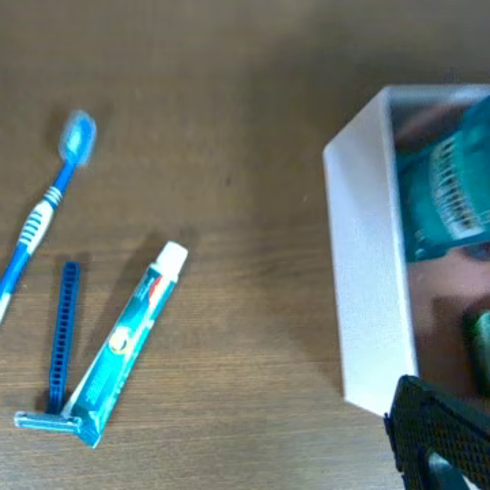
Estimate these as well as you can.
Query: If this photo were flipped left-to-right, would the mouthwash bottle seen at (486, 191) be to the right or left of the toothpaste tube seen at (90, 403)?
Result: left
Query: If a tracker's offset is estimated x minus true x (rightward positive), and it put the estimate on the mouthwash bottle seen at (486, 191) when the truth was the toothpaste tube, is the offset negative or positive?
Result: positive
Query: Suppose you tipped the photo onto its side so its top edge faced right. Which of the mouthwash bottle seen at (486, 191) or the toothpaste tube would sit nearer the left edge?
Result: the toothpaste tube
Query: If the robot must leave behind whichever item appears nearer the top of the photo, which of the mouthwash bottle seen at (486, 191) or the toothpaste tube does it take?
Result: the toothpaste tube
